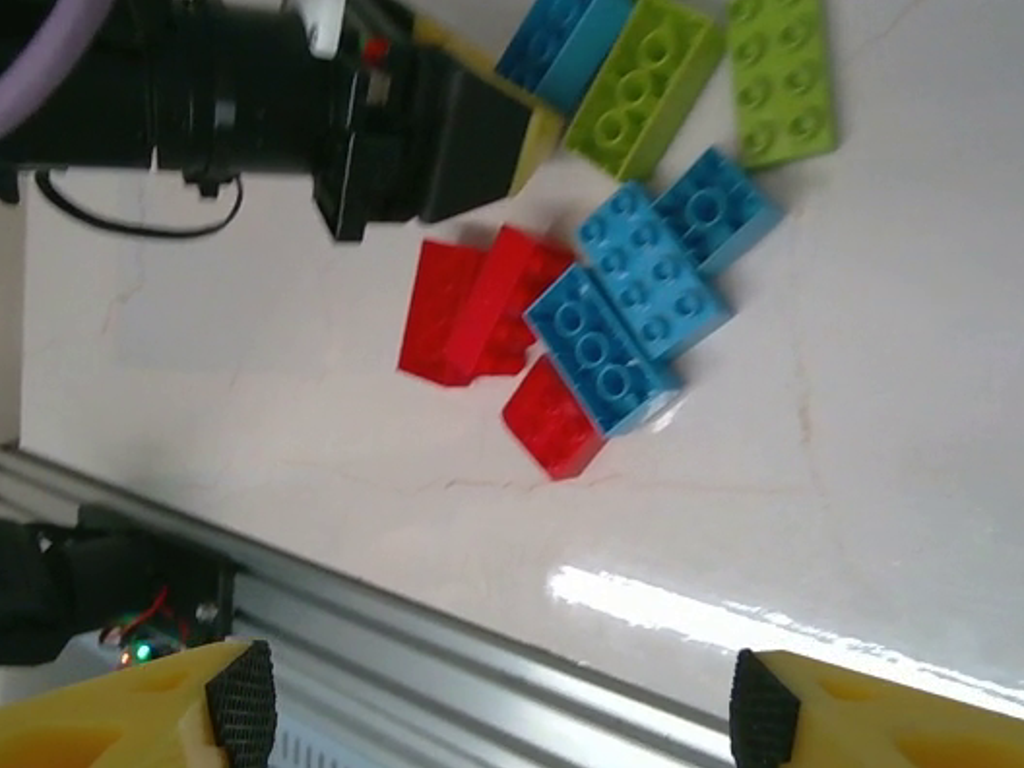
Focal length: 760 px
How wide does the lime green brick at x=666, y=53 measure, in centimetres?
It measures about 3.8 cm.
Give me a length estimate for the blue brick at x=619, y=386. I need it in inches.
It measures roughly 2.6 in.
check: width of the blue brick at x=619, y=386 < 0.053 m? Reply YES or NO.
YES
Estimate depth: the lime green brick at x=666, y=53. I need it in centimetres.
About 28.4 cm from the camera.
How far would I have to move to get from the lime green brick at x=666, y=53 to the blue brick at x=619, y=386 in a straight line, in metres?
~0.126 m
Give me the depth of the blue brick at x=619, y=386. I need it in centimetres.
Approximately 29.9 cm.
